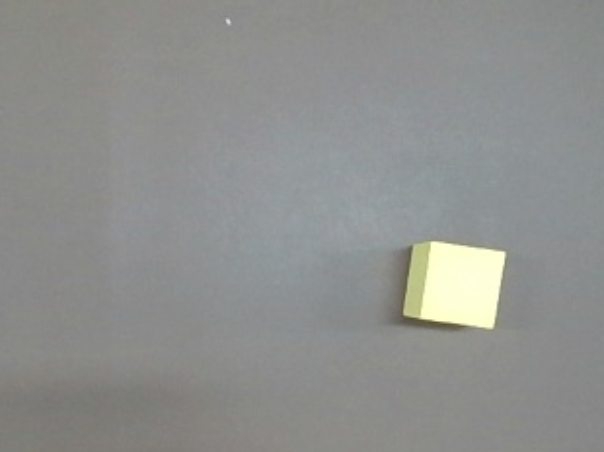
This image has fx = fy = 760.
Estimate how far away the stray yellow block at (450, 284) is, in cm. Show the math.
Real span ≈ 7.7 cm
Opposite edges: (405, 278), (500, 291)
Span in the image = √((500 - 405)² + (291 - 278)²) = 96 px
Depth = focal length · real span / span in the image = 760 · 7.7 / 96 = 61.0 cm
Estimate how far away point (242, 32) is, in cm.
63.1
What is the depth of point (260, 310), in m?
0.650
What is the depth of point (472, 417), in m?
0.660
